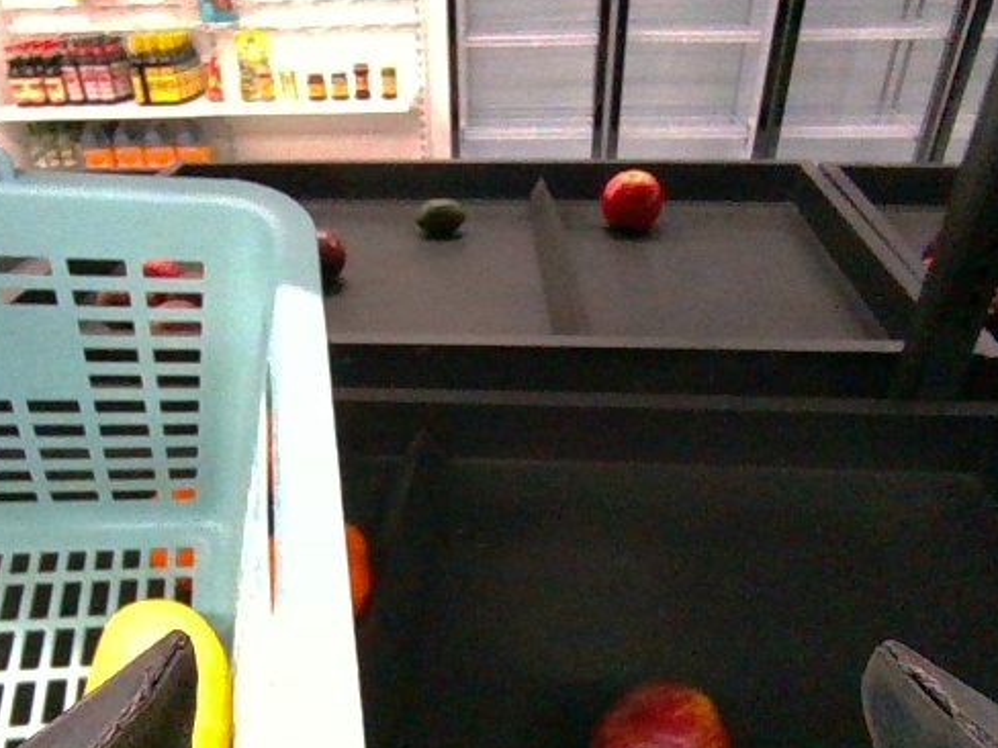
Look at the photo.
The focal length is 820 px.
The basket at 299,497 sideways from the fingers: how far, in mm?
Left 55 mm.
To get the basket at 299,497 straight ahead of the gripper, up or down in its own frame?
Down.
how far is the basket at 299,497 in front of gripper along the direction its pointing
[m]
About 0.125 m.
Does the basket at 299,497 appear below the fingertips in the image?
No.
